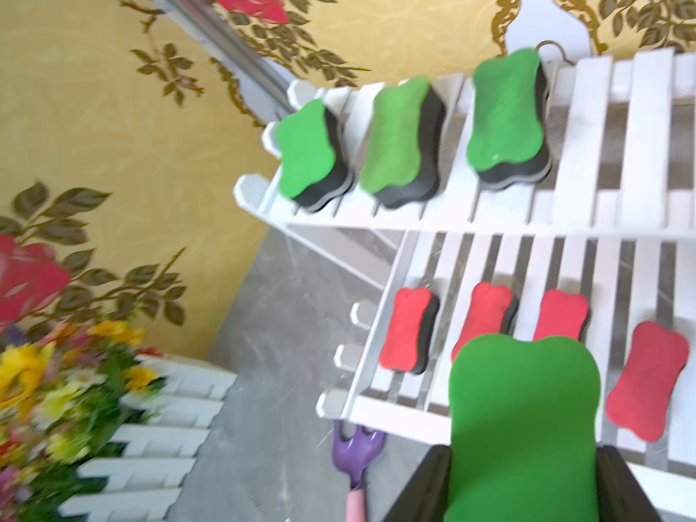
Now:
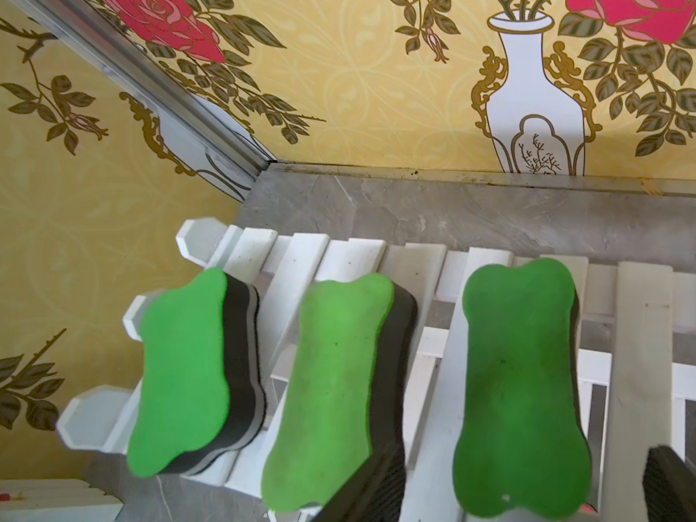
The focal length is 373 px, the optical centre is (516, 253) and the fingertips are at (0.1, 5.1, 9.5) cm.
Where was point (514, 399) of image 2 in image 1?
[501, 115]
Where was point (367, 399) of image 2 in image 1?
[416, 133]
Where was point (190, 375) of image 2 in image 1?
[308, 150]
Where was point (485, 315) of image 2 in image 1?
[485, 82]
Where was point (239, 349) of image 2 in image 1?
[336, 140]
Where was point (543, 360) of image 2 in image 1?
[519, 94]
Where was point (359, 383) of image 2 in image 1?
[411, 127]
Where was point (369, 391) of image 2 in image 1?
[417, 130]
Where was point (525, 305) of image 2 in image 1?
[509, 73]
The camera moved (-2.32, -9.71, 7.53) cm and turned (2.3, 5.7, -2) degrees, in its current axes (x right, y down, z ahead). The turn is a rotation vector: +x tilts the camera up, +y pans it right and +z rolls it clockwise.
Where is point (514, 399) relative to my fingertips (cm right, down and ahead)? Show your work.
Same point in image 1: (501, 115)
Lens distortion: small, but non-square pixels can throw off triangulation
Depth: about 11.1 cm
Right of the camera: about -0.1 cm
Down from the camera: about 4.0 cm
Offset = (right, down, depth) - fingertips = (-0.1, 4.0, 11.1) - (0.1, 5.1, 9.5) = (-0.2, -1.1, 1.6) cm
Between the fingers? no
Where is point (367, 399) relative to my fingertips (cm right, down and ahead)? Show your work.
Same point in image 1: (416, 133)
Lens distortion: small, but non-square pixels can throw off triangulation
Depth: about 11.9 cm
Right of the camera: about -4.8 cm
Down from the camera: about 4.3 cm
Offset = (right, down, depth) - fingertips = (-4.8, 4.3, 11.9) - (0.1, 5.1, 9.5) = (-4.9, -0.8, 2.4) cm
Between the fingers? no
